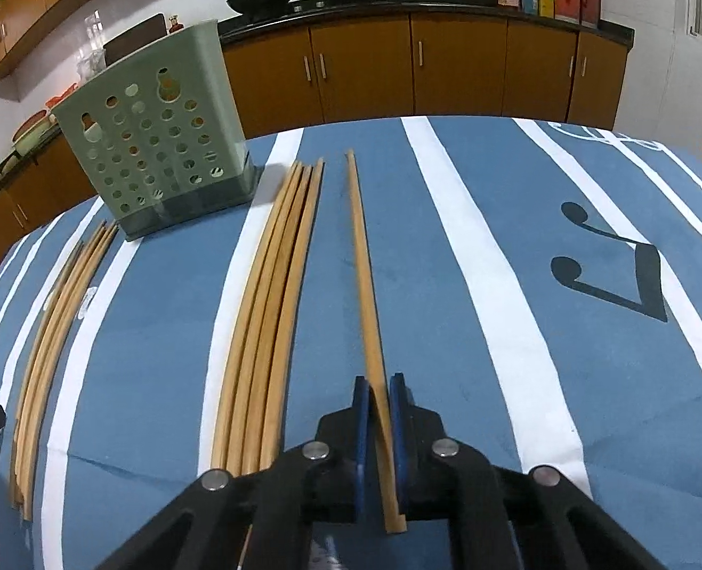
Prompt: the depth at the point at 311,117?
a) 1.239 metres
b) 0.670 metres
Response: a

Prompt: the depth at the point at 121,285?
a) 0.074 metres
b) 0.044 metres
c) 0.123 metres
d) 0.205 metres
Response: d

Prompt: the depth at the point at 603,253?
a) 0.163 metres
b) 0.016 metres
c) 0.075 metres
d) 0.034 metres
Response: a

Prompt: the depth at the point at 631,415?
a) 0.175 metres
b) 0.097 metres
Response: b

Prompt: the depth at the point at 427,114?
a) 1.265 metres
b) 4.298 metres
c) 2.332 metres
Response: a

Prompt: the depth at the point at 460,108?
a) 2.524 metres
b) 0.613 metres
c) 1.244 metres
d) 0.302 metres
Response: c

